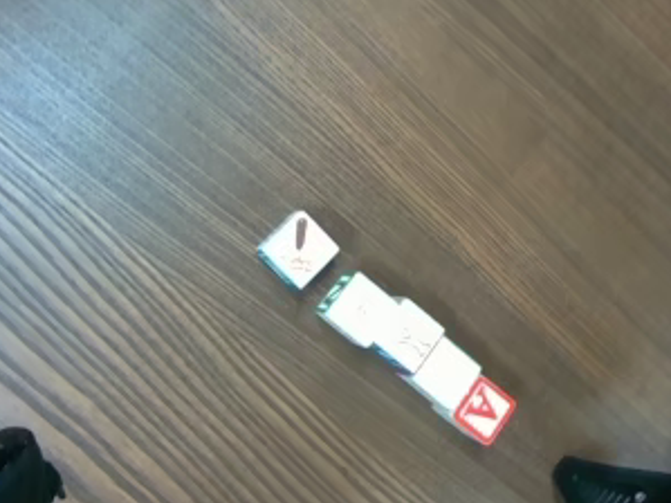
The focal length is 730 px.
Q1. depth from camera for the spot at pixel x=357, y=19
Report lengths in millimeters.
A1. 427

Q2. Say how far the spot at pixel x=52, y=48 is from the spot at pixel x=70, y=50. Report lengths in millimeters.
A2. 9

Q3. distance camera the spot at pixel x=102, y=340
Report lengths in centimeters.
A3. 39.2

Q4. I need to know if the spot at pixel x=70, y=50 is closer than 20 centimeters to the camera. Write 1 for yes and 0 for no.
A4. 0

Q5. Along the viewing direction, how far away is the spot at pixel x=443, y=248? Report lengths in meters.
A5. 0.436

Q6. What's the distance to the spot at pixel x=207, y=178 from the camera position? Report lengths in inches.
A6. 16.0

